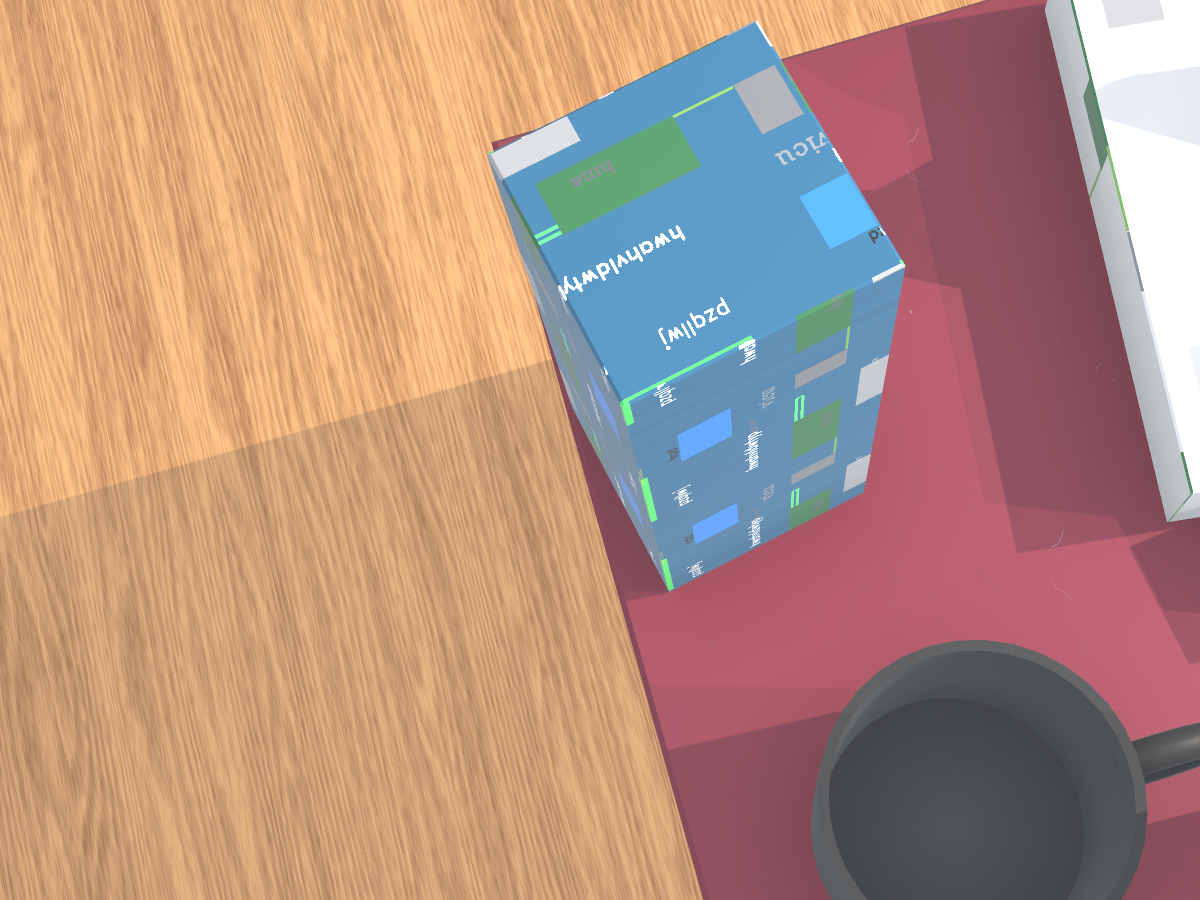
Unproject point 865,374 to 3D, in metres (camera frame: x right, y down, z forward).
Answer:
(0.070, -0.020, 0.493)

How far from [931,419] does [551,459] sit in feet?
2.699

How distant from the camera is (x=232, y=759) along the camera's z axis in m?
1.390

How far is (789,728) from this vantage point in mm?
600

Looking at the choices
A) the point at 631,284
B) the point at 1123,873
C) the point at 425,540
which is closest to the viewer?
the point at 631,284

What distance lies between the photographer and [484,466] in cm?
143.7

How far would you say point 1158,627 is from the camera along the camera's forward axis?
23.58 inches

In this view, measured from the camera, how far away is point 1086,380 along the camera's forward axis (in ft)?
2.048

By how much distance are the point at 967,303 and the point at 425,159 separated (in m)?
0.939

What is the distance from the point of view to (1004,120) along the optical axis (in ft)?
2.144

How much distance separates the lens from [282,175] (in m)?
1.523

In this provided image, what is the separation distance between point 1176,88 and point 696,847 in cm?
29.3

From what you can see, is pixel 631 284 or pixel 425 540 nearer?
pixel 631 284

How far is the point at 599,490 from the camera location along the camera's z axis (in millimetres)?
628

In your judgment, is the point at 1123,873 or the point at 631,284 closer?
the point at 631,284

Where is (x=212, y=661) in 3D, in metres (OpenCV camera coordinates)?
(-0.295, 0.161, 1.412)

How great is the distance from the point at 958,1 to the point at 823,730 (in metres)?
1.045

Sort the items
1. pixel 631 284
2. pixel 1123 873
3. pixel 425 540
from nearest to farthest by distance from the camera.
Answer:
pixel 631 284, pixel 1123 873, pixel 425 540

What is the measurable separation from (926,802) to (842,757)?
0.097ft

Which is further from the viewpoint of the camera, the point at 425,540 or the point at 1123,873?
the point at 425,540

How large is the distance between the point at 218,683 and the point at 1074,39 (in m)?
0.954

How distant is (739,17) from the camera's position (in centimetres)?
152.6

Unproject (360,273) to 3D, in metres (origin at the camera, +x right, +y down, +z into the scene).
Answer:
(-0.192, -0.142, 1.492)
